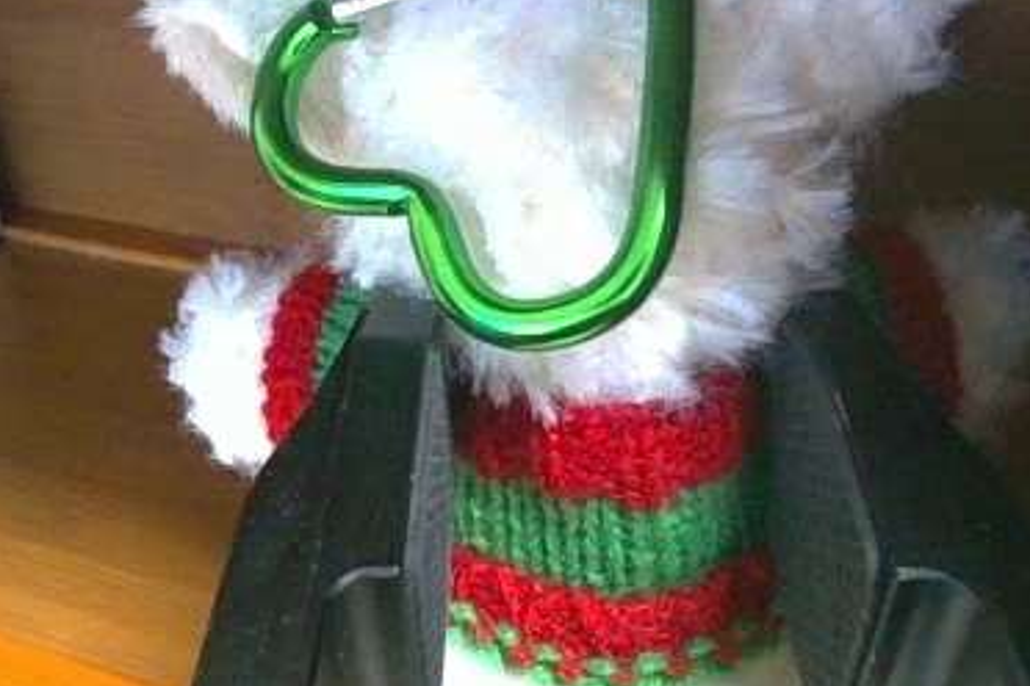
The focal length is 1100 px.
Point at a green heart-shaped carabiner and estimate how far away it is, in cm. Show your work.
Position in the image: (555, 322)
Edges: (322, 209), (691, 89)
Apparent span = √((691 − 322)² + (209 − 89)²) = 388 px
True span ≈ 3.3 cm
Distance = focal length × true span ÷ apparent span = 1100 × 3.3 ÷ 388 = 9.4 cm
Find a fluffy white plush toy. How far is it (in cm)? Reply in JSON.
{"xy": [616, 620], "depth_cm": 9.9}
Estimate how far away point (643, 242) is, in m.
0.08
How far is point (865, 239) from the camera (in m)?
0.10
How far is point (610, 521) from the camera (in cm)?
9.7
